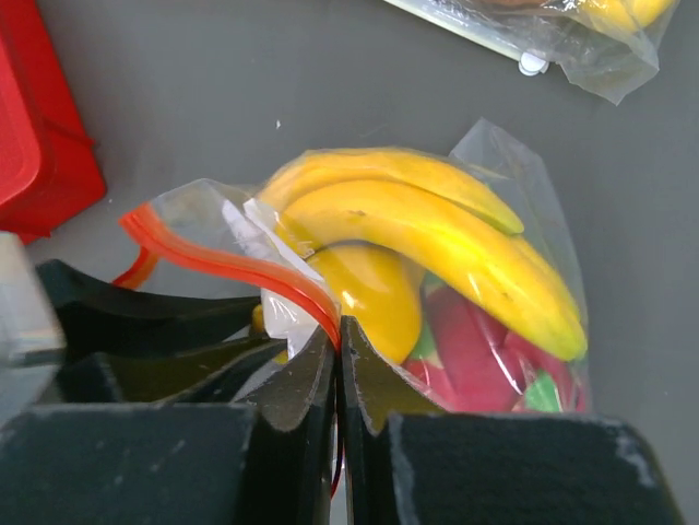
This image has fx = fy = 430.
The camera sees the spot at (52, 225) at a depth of 13.8 in.
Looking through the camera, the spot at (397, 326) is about 8.5 in away.
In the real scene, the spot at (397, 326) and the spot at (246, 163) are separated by 7.4 in, point to point.
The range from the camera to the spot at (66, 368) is 5.2 in.
